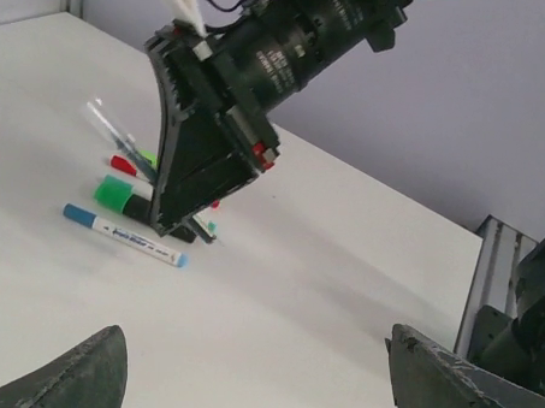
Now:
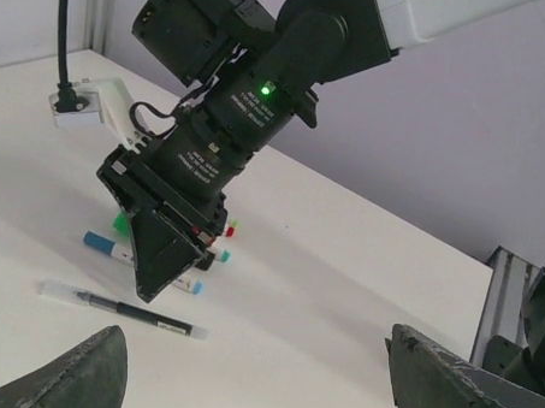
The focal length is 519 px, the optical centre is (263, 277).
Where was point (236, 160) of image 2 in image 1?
moved
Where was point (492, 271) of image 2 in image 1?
[482, 240]
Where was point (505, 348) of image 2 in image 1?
[495, 318]
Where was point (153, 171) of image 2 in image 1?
moved
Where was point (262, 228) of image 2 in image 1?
[249, 198]
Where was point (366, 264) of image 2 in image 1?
[355, 234]
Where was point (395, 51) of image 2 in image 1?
moved
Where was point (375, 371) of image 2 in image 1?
[365, 343]
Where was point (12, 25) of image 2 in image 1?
out of view
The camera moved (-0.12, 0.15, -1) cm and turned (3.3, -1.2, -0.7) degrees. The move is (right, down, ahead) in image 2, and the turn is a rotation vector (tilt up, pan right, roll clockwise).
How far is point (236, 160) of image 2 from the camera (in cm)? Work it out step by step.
Match in image 1: it moved, so can't triangulate
Depth ≈ 37.0 cm
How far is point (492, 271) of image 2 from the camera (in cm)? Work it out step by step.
Match in image 1: (482, 240)
Lens distortion: small
Without the rotation = (482, 240) rotated by (-3.3, 1.2, 0.7) degrees = (495, 273)
Parallax in x = 495 - 492 = 3 px, too small to triangulate
Depth ≈ 68.9 cm
